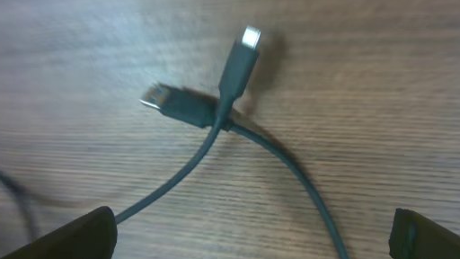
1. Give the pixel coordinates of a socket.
No socket in this image.
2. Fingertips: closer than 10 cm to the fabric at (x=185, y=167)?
Fabric not found.
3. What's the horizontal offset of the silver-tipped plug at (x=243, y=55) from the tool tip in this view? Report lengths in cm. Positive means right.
-0.6
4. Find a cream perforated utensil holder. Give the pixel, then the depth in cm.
Not in this picture.
